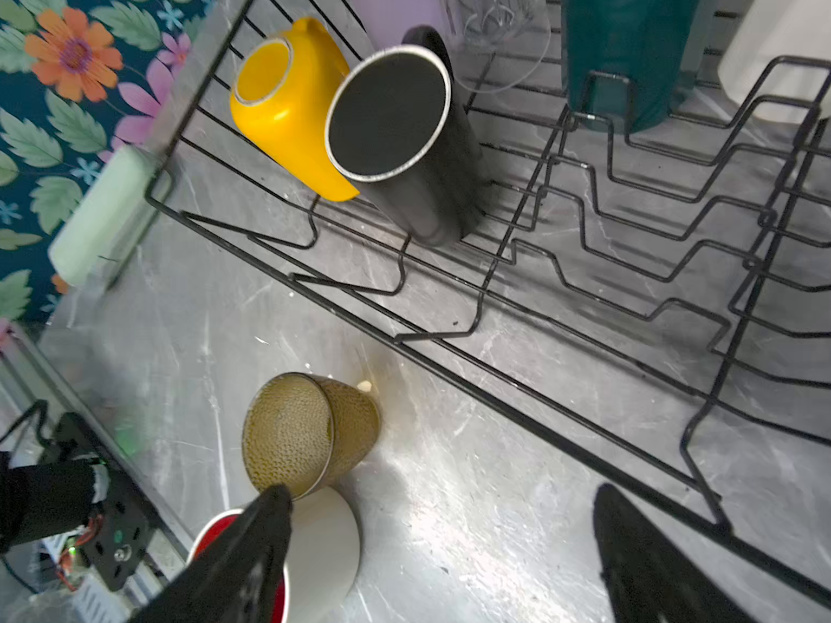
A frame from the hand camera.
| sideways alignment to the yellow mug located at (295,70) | Left 9 centimeters. |
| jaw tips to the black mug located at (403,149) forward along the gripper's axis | 14 centimeters. |
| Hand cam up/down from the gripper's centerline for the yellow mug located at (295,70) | Up. |
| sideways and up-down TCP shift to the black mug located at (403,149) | Left 2 centimeters; up 6 centimeters. |
